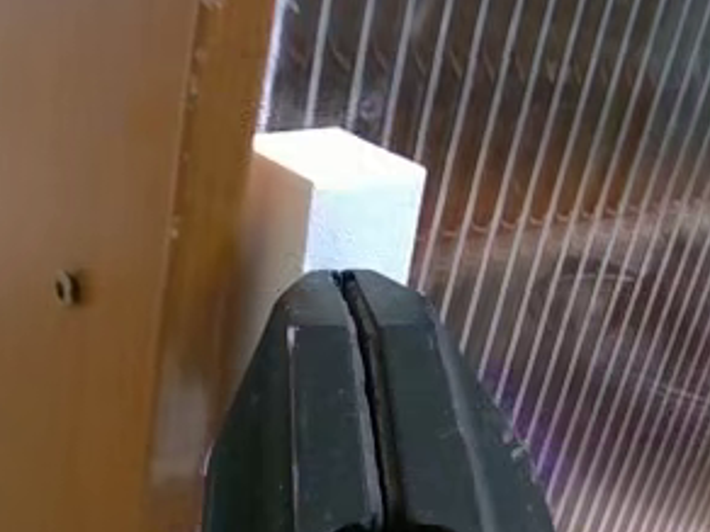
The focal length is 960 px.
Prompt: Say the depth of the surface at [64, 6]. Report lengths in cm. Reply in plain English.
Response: The depth is 11.3 cm.

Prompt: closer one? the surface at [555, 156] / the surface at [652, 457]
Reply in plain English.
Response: The surface at [555, 156] is nearer.

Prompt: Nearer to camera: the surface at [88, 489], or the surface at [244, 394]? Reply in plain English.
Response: Going with the surface at [244, 394].

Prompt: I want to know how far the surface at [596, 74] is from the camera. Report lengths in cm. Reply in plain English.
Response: The depth is 15.4 cm.

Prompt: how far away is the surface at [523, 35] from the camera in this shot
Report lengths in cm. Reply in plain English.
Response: That's 14.1 cm.

